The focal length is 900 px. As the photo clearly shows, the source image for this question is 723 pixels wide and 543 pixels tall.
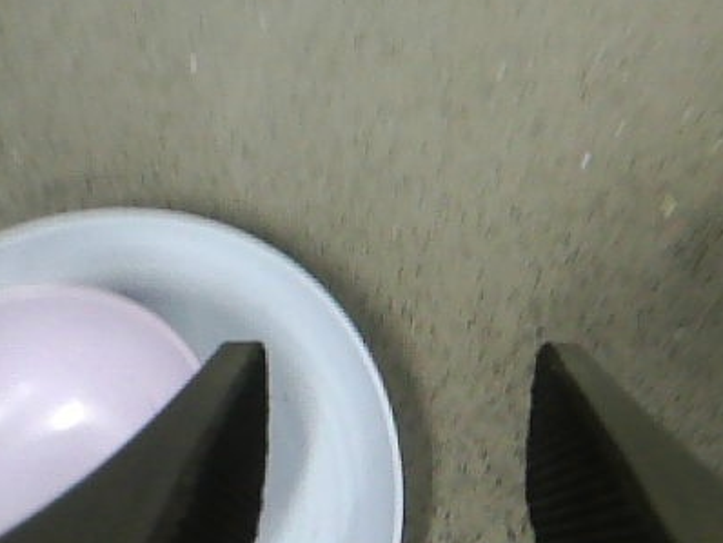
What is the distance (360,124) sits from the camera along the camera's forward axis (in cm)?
40.8

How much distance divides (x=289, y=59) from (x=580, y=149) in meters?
0.145

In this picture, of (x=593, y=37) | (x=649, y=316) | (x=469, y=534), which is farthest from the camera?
(x=593, y=37)

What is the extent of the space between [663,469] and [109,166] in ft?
1.152

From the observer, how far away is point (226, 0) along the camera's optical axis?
1.458 feet

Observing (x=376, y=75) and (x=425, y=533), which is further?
(x=376, y=75)

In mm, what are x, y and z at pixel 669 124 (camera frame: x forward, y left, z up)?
(402, -142, 67)

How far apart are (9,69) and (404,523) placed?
0.277 metres

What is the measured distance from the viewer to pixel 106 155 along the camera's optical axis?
0.404 metres

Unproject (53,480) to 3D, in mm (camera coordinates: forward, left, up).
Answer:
(334, 108, -73)

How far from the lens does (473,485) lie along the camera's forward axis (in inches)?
13.18

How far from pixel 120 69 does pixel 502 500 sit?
0.855 feet

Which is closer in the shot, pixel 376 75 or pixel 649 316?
pixel 649 316

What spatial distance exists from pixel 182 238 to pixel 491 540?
6.32 inches

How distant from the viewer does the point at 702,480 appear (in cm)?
8.5

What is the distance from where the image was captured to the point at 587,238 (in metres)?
0.378

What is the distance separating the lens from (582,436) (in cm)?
9.4

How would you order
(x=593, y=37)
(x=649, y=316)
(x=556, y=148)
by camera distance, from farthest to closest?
(x=593, y=37) → (x=556, y=148) → (x=649, y=316)

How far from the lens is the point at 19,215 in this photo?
1.286 feet

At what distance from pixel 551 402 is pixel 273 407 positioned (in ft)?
0.801

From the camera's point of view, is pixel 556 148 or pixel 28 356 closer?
pixel 28 356

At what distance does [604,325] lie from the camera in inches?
14.20

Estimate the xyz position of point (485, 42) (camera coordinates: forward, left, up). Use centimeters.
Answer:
(42.7, -6.1, 11.2)
